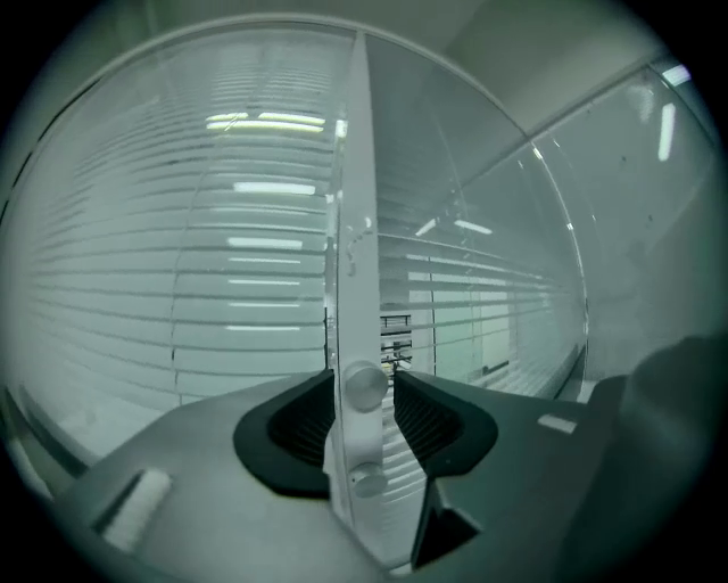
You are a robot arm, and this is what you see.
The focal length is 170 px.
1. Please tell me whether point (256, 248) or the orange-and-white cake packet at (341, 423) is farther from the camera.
not in frame
2. Let me know the depth of point (464, 253).
about 21.1 cm
3. The round white knob at (365, 385): more than 6 cm from the lens or not?
yep
